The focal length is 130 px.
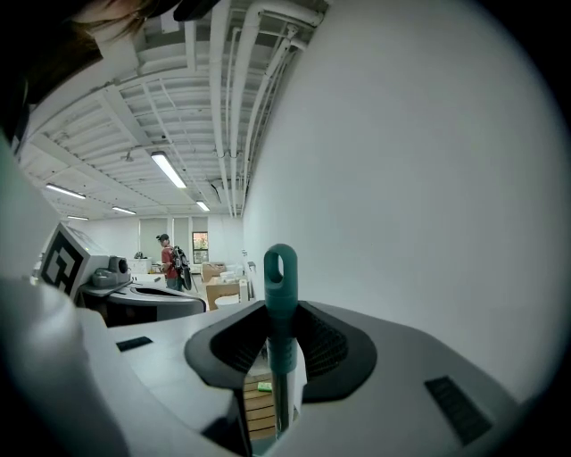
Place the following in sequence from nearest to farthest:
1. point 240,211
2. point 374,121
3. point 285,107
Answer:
point 374,121 < point 285,107 < point 240,211

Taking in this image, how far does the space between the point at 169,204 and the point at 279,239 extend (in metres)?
4.123

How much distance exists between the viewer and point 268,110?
1045 mm

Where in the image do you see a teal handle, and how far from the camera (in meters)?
(280, 303), 0.090 meters

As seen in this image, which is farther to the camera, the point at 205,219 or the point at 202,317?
the point at 205,219

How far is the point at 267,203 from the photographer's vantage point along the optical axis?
3.739 ft

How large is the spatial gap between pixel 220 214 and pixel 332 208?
391.7 cm

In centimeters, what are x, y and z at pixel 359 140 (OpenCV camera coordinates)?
(17.9, -21.3, 25.3)

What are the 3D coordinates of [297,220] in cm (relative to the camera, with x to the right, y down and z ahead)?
(6.4, -5.0, 58.5)

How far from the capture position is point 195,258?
3.443 meters

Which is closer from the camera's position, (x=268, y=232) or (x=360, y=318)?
(x=360, y=318)

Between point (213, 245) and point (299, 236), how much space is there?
3.670 metres

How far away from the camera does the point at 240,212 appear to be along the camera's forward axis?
153.59 inches

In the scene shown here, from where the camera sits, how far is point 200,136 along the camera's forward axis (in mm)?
1414

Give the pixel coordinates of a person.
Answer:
(169, 260)

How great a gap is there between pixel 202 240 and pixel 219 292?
1.990 metres

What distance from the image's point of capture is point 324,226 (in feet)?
1.329

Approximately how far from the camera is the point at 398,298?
18.3cm

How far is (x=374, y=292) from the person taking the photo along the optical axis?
0.767 feet
